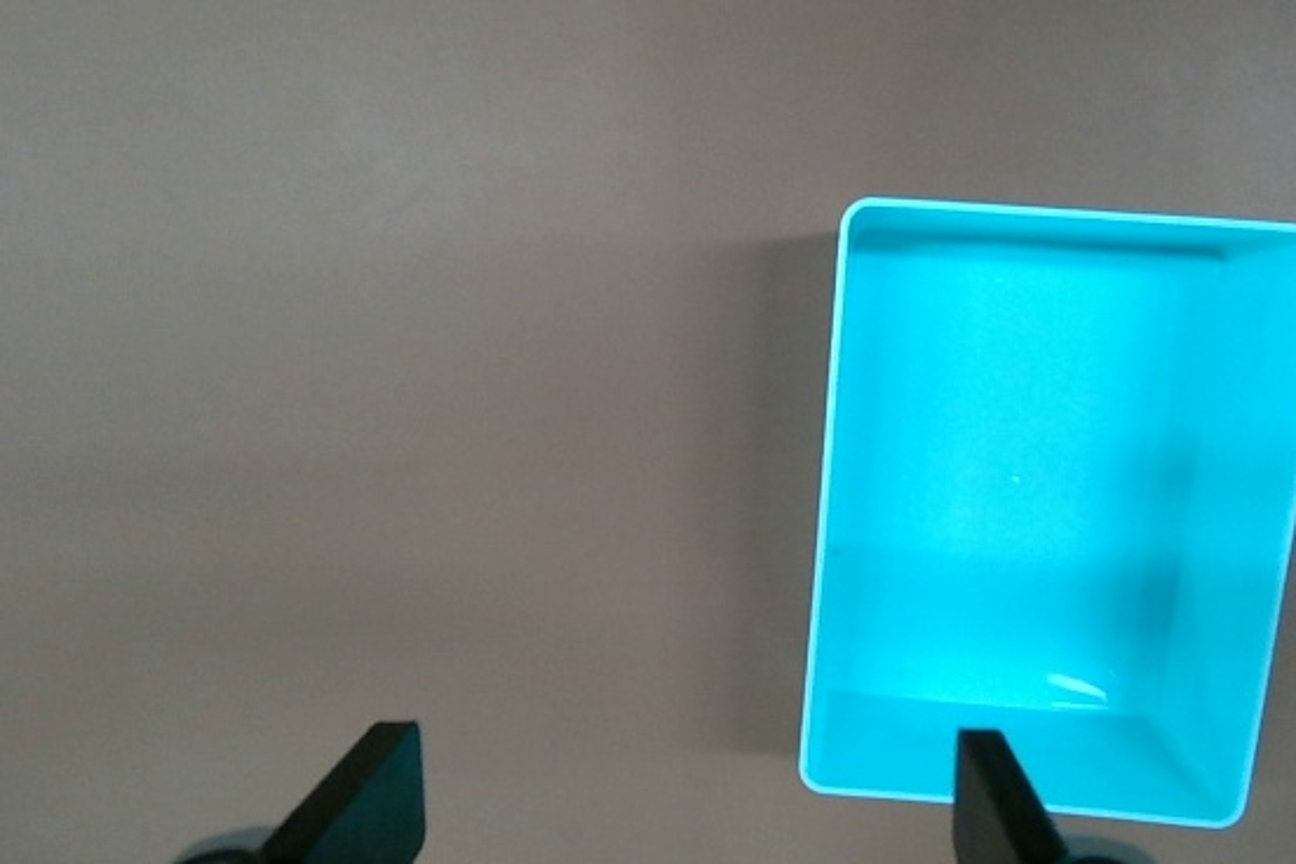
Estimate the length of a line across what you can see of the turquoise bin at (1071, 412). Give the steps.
Real size ≈ 25.5 cm
Edge pixels: (823, 489), (1291, 528)
Size in pixels = √((1291 − 823)² + (528 − 489)²) = 470 px
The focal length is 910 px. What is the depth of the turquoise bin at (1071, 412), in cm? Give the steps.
Depth = focal length × real size ÷ size in pixels = 910 × 25.5 ÷ 470 = 49.4 cm
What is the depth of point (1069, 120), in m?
0.522
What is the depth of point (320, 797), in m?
0.124
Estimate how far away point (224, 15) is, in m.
0.543
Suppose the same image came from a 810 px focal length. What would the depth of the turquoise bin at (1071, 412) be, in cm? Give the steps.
Depth = focal length × real size ÷ size in pixels = 810 × 25.5 ÷ 470 = 43.9 cm
